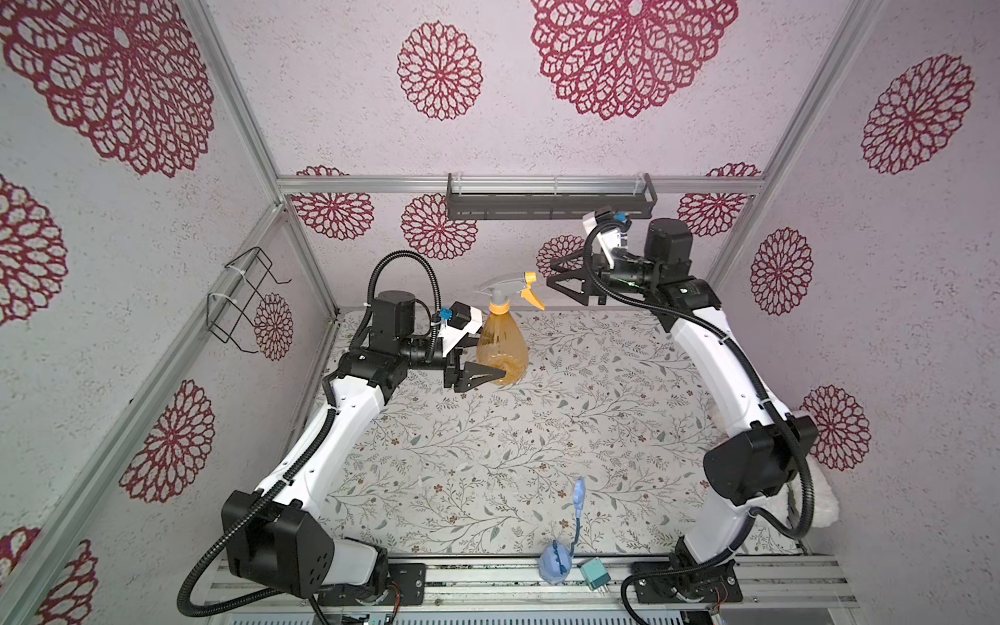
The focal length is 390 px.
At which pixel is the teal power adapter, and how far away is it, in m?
(598, 576), 0.745 m
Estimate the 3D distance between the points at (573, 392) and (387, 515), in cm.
54.3
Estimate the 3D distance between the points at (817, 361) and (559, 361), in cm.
57.9
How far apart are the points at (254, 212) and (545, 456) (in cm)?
88.9
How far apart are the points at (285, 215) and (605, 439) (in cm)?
97.3
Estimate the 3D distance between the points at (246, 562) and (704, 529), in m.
0.63
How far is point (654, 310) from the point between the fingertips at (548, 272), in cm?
19.2
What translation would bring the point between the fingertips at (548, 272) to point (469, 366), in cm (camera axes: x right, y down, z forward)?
-13.3, 16.3, -7.5
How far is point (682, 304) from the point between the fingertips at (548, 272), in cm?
22.8
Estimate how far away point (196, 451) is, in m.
0.72
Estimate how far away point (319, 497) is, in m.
0.44
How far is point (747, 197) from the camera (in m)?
0.99
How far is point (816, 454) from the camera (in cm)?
83.5
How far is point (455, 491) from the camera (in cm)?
87.6
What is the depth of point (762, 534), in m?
0.81
